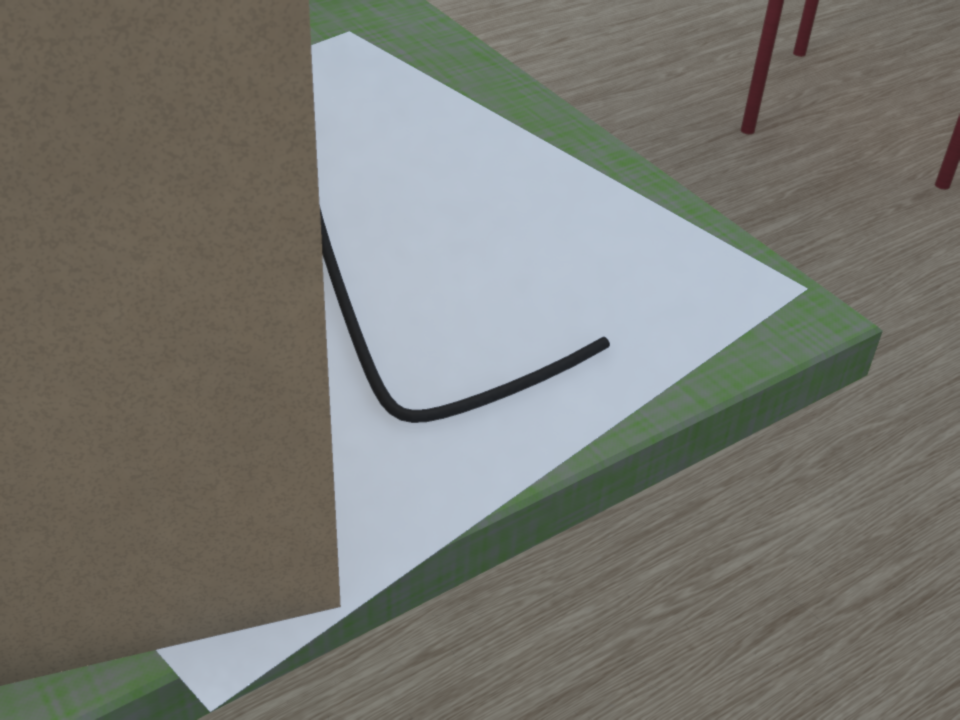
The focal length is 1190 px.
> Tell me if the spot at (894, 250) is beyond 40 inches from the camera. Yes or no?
Yes
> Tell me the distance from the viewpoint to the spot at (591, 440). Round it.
That's 18 inches.
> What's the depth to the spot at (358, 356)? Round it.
I'd say 19 inches.
